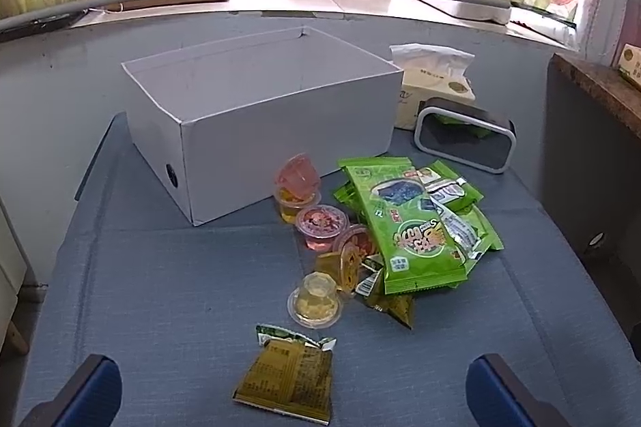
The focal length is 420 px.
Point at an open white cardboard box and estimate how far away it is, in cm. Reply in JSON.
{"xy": [260, 126], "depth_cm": 39.6}
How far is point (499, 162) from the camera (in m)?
0.515
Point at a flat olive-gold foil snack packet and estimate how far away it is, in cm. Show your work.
Pixel: (287, 375)
Edges: (253, 363), (332, 382)
Size in the image = sqrt((332 - 253)^2 + (382 - 363)^2) = 81 px
Real size: about 5.9 cm
Depth = focal length * real size / size in the image = 420 * 5.9 / 81 = 30.6 cm
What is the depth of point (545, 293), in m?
0.379
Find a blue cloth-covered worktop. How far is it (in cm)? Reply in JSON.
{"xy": [181, 297], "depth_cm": 35.8}
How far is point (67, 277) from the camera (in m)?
0.363
